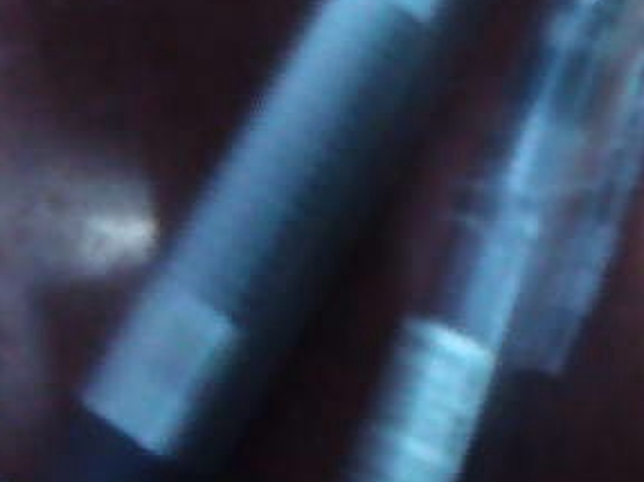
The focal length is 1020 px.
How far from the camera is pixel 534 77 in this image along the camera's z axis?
102 millimetres

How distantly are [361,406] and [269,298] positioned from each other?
0.016m

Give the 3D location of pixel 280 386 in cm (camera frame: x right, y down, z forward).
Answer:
(-0.4, 1.5, 10.8)

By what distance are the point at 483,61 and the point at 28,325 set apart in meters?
0.053

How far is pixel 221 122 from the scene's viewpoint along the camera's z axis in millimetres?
106

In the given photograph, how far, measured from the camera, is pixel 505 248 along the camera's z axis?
102 mm

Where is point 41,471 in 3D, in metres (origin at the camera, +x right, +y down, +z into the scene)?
(-0.027, 0.023, 0.108)

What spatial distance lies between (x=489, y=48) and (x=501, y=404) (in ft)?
0.122

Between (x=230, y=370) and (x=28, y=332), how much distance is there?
21 millimetres

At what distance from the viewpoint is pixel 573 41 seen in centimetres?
10.1

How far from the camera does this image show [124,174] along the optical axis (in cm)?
10.6

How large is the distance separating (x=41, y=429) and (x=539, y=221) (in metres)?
0.054

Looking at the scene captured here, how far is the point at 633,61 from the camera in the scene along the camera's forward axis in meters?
0.102

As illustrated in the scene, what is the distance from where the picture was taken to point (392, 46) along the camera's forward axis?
100 millimetres

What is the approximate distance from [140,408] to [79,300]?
0.044 ft

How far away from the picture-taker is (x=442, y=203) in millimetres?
106

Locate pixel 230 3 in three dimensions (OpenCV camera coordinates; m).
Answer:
(-0.009, -0.024, 0.105)

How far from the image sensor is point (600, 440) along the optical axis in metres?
0.107
